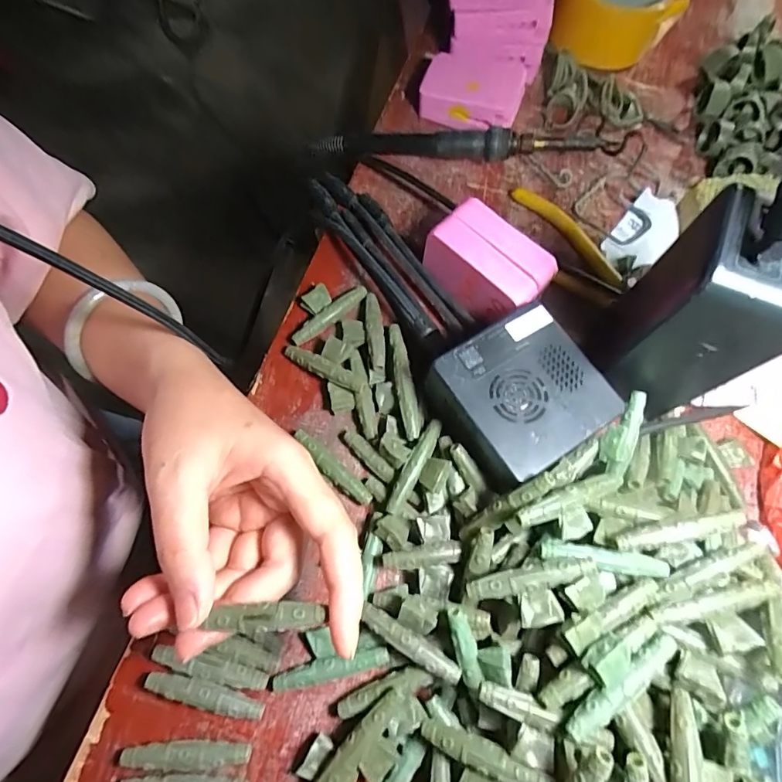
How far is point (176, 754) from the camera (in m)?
0.21
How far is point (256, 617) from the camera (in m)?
0.19
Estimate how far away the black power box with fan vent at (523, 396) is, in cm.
25.1
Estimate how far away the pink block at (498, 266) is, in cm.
29.0
